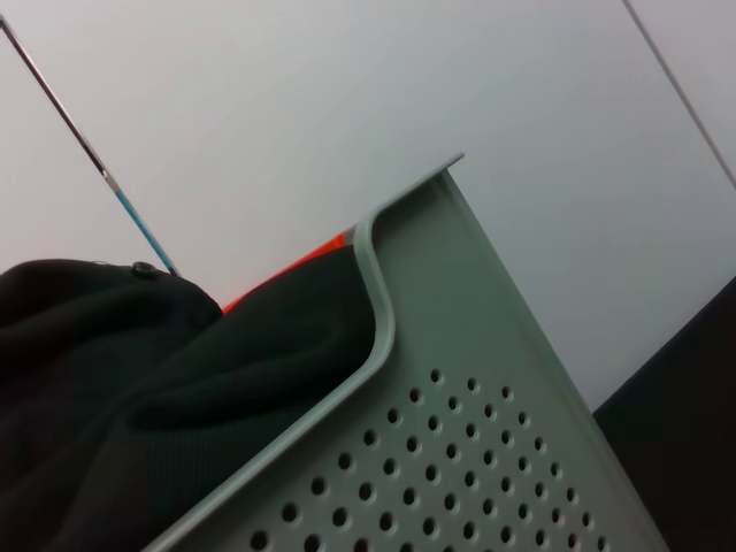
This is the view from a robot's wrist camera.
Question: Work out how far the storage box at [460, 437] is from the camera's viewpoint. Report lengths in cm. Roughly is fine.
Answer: 22

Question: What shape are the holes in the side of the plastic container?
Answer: Small and round

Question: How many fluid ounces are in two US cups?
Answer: 16 fluid ounces

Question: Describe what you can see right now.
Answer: I see a tilted view of a grey-green plastic basket with dark fabric in it or against it. A bit of bright orange-red shows behind the fabric, and the background is a plain pale surface with thin lines running across it. There is also a dark area at the right edge.

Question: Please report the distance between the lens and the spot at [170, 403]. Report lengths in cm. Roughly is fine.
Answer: 18

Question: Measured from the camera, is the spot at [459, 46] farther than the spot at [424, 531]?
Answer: yes

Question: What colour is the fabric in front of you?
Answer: The fabric is black, or very nearly so.

